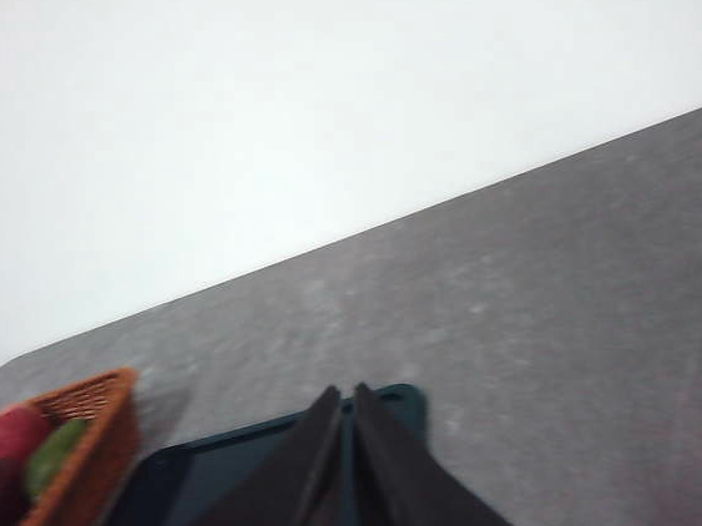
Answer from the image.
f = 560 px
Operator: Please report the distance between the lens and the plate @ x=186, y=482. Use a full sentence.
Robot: Seen from the camera, the plate @ x=186, y=482 lies at a depth of 44.6cm.
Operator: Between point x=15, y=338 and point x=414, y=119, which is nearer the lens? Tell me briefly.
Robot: Depth-wise, of point x=414, y=119 and point x=15, y=338, the nearer is point x=414, y=119.
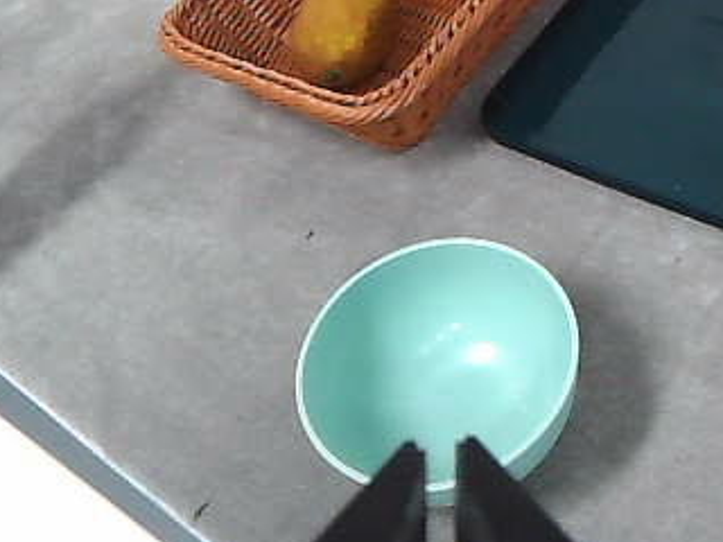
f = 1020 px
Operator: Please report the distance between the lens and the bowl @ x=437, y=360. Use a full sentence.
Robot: Seen from the camera, the bowl @ x=437, y=360 lies at a depth of 46.0cm.
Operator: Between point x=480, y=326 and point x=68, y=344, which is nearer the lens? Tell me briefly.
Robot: Depth-wise, of point x=68, y=344 and point x=480, y=326, the nearer is point x=480, y=326.
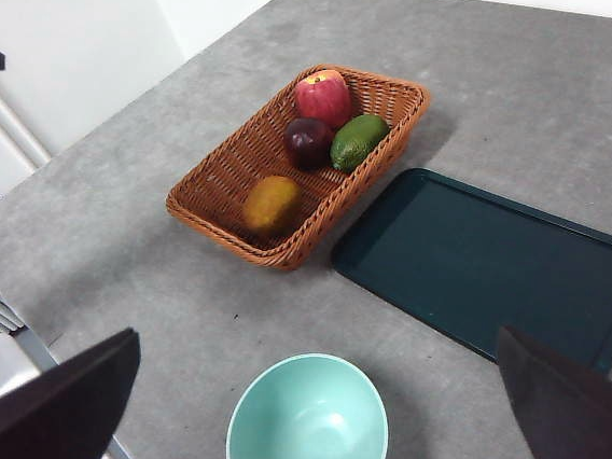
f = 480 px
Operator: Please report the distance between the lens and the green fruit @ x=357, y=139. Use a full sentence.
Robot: Seen from the camera, the green fruit @ x=357, y=139 lies at a depth of 53.4cm.
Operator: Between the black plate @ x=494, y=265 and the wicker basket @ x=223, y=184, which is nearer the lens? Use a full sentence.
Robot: Depth-wise, of the wicker basket @ x=223, y=184 and the black plate @ x=494, y=265, the nearer is the black plate.
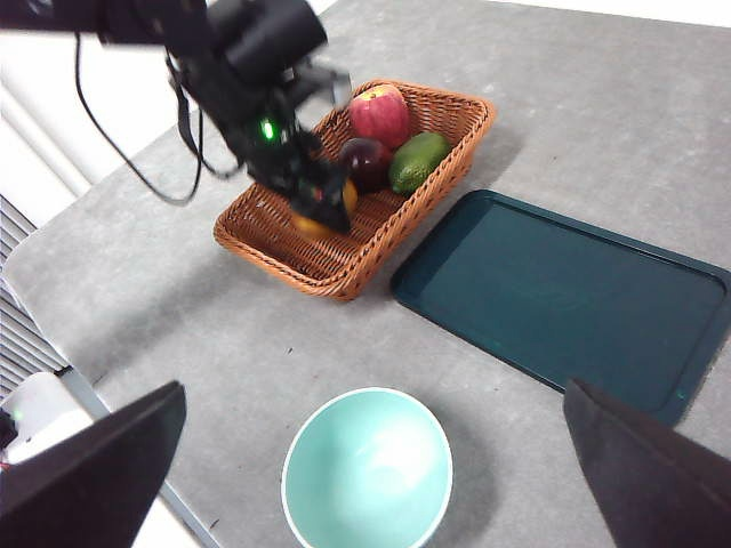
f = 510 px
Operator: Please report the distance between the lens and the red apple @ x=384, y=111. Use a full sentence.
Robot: Seen from the camera, the red apple @ x=384, y=111 lies at a depth of 57.3cm.
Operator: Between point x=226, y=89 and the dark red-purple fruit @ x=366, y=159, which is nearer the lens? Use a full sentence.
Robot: Depth-wise, of the dark red-purple fruit @ x=366, y=159 and point x=226, y=89, the nearer is point x=226, y=89.
